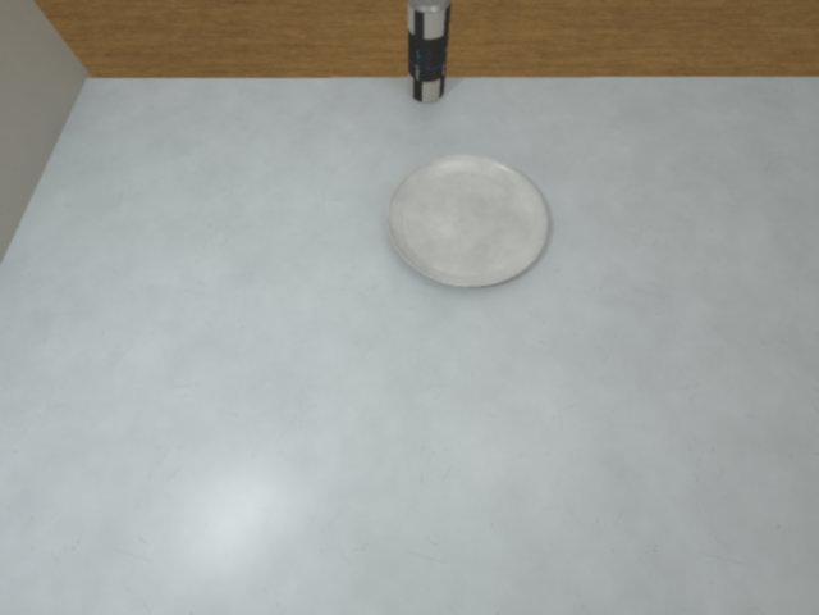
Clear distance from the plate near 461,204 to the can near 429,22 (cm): 11.3
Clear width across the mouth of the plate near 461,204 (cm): 19.5
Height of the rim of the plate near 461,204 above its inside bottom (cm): 1.1
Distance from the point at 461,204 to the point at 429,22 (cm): 21.9
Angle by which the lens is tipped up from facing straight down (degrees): 24
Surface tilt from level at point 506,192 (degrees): 2
